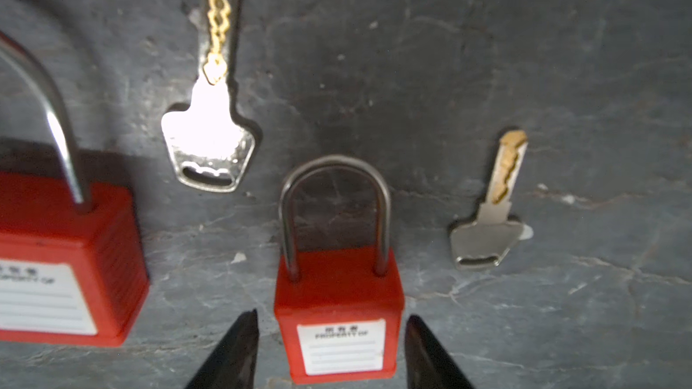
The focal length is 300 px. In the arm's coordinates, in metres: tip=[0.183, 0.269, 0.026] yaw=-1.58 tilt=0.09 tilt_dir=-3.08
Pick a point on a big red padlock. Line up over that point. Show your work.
Big red padlock: pixel (339, 304)
Spot straight below the gripper: (327, 327)
Offset right in the image ≈ 0.003 m
Offset up in the image ≈ 0.014 m
Image right, in the arm's axes = (cos(yaw), sin(yaw)) = (cos(-1.58), sin(-1.58)) = (-0.009, -1.000)
Image up, in the arm's axes = (-sin(yaw), cos(yaw)) = (1.000, -0.009)
Move = offset right · image right + offset up · image up = 0.003 · (-0.009, -1.000) + 0.014 · (1.000, -0.009) = (0.014, -0.003) m
New position = tip + move = (0.183, 0.269) + (0.014, -0.003) = (0.197, 0.266) m
Distance to move = √(0.014² + (-0.003)²) = 0.014 m
Lined up before moving (within 0.02 m)? 0.014 < 0.02, so yes
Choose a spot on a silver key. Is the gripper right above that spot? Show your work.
Silver key: pixel (483, 240)
Spot straight below the gripper: (327, 327)
Offset right in the image ≈ 0.053 m
Offset up in the image ≈ 0.017 m
Image right, in the arm's axes = (cos(yaw), sin(yaw)) = (cos(-1.58), sin(-1.58)) = (-0.009, -1.000)
Image up, in the arm's axes = (-sin(yaw), cos(yaw)) = (1.000, -0.009)
Move = offset right · image right + offset up · image up = 0.053 · (-0.009, -1.000) + 0.017 · (1.000, -0.009) = (0.017, -0.053) m
New position = tip + move = (0.183, 0.269) + (0.017, -0.053) = (0.200, 0.216) m
Distance to move = √(0.017² + (-0.053)²) = 0.056 m
Lined up (within 0.02 m)? 0.056 ≥ 0.02, so no
